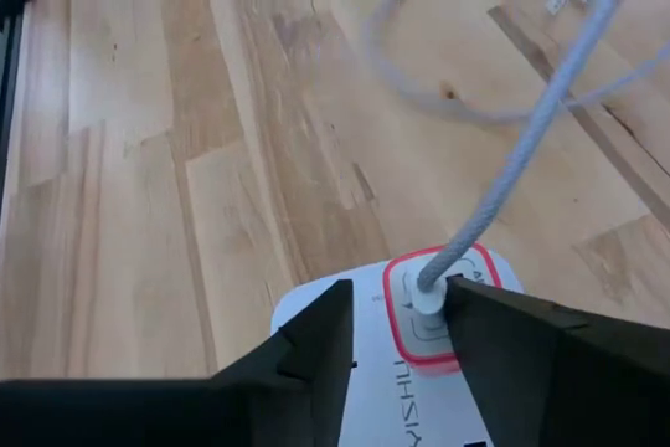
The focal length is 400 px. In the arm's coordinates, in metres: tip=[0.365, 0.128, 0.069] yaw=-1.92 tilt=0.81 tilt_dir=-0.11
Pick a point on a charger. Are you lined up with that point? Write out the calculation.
Charger: at (400, 325)
Spot straight below the gripper: (405, 306)
Error right in the picture ≈ -0.001 m
Error up in the picture ≈ -0.005 m
Picture right, in the arm's axes = (cos(yaw), sin(yaw)) = (cos(-1.92), sin(-1.92)) = (-0.342, -0.940)
Picture up, in the arm's axes = (-sin(yaw), cos(yaw)) = (0.940, -0.342)
Move = error right · picture right + error up · picture up = -0.001 · (-0.342, -0.940) + (-0.005) · (0.940, -0.342) = (-0.004, 0.003) m
Goal = tip + move = (0.365, 0.128) + (-0.004, 0.003) = (0.361, 0.131) m
Length of the move = √((-0.004)² + 0.003²) = 0.005 m
Lined up (within 0.02 m)? 0.005 < 0.02, so yes
